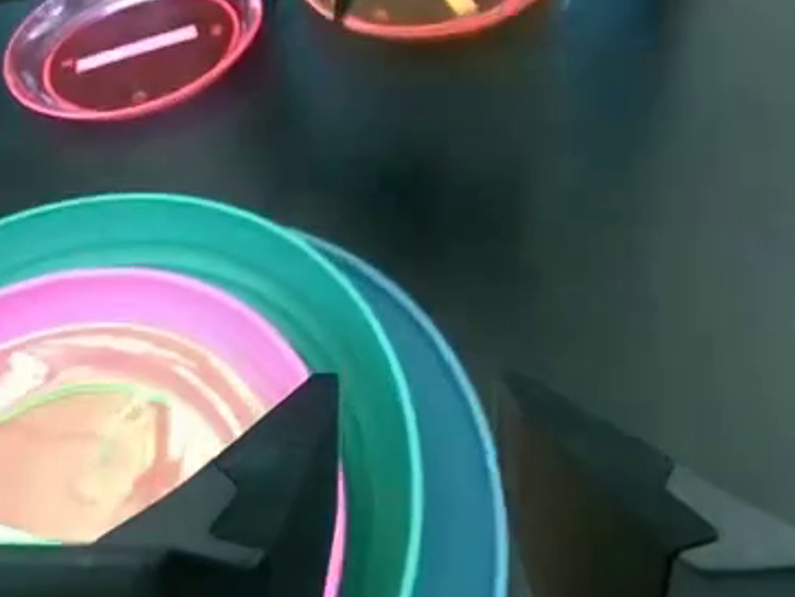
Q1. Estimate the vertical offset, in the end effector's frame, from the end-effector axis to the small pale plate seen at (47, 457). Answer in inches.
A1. Down by 3.4in.

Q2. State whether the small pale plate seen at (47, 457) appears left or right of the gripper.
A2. Left.

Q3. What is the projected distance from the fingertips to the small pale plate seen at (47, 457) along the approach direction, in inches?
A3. 4.3in.

